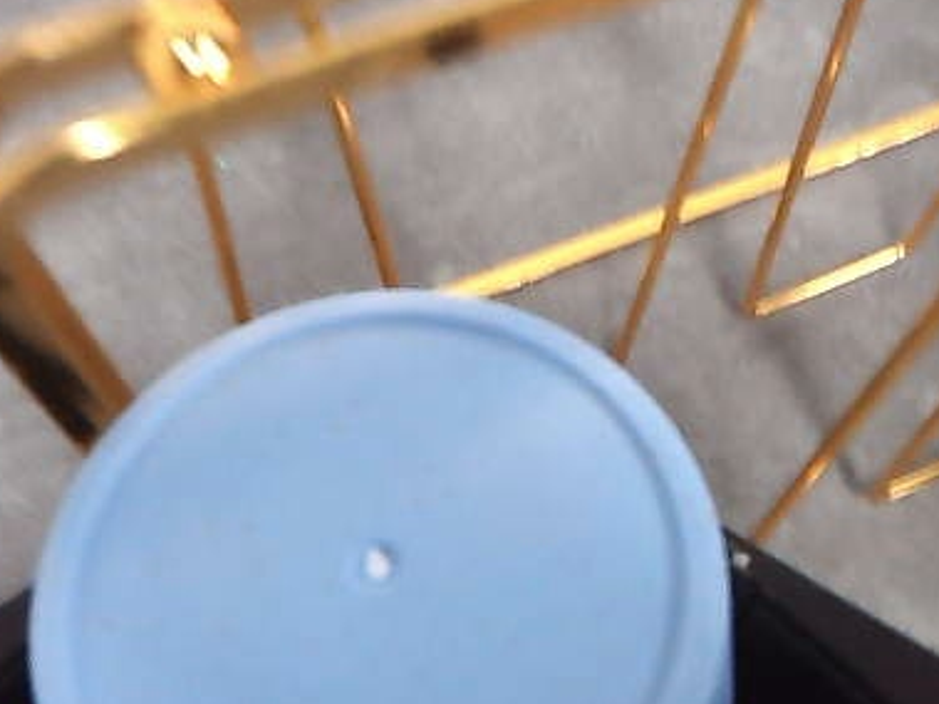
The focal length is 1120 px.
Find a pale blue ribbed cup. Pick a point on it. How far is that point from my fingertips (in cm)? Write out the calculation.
Where the fingertips would meet: pixel (416, 568), depth: about 13.3 cm
Pale blue ribbed cup: pixel (380, 618), depth: about 8.6 cm
Forward = object depth - fingertip depth = 8.6 - 13.3 = -4.7 cm
Right of the fingertips: about -0.3 cm
Down from the fingertips: about -0.6 cm
Straight-line distance = sqrt(forward^2 + right^2 + down^2) = sqrt((-4.7)^2 + (-0.3)^2 + (-0.6)^2) = 4.7 cm
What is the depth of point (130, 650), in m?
0.087
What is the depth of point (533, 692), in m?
0.082
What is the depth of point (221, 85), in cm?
9.4
